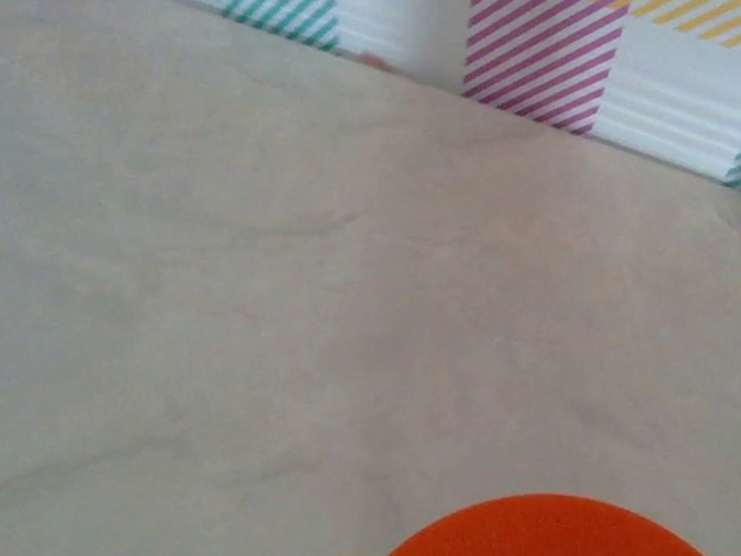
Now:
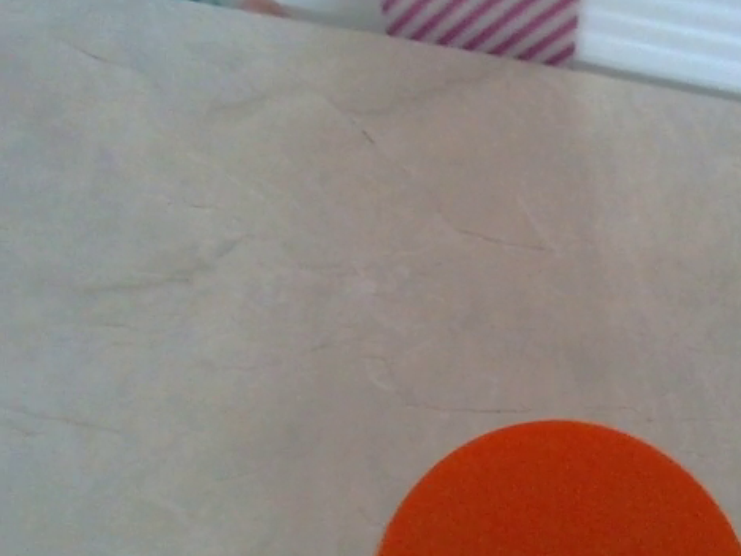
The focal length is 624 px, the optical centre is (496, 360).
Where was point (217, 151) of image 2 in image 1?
[344, 154]
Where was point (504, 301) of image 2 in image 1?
[539, 275]
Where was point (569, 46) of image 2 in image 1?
[589, 124]
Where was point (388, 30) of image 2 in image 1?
[465, 94]
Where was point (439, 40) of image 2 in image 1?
[500, 106]
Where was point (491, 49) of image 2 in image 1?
[536, 118]
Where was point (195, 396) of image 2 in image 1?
[329, 307]
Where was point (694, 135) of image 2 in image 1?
[666, 192]
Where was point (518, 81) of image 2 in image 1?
[553, 141]
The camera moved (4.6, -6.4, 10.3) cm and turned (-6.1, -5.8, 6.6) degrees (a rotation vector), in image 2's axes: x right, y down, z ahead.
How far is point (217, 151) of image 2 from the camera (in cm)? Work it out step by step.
Match in image 1: (344, 154)
Lens distortion: small
Without the rotation = (344, 154) rotated by (6.1, 5.8, -6.6) degrees = (378, 99)
Parallax in x = 378 - 217 = 161 px
Pixels from centre = 378 - 496 = -118 px
Depth = (focal length * move right - pixels from centre * move ahead) / parallax = (624 * 4.6 - (-118) * 10.3) / 161 = (2870.4 - (-1215.4)) / 161 = 4085.8 / 161 = 25.4 cm
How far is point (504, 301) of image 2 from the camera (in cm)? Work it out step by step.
Match in image 1: (539, 275)
Lens distortion: small
Without the rotation = (539, 275) rotated by (6.1, 5.8, -6.6) degrees = (590, 196)
Parallax in y = 196 - 301 = -105 px
Pixels from centre = 196 - 360 = -164 px
Depth = (focal length * move down - pixels from centre * move ahead) / parallax = (624 * (-6.4) - (-164) * 10.3) / (-105) = (-3993.6 - (-1689.2)) / (-105) = -2304.4 / (-105) = 21.9 cm
